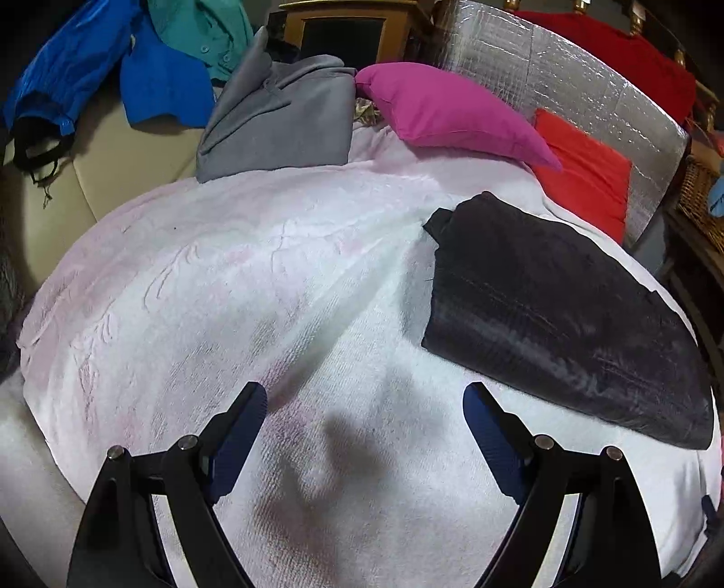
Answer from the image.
Is the grey garment located at [281, 121] out past 20 cm from the camera? Return JSON. -> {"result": true}
What's the depth to the folded black garment located at [556, 316] in centimetres? Return JSON. -> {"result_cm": 15.4}
Let me know the depth of the magenta pillow located at [447, 113]. In centimetres, please. Return JSON. -> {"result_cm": 32.3}
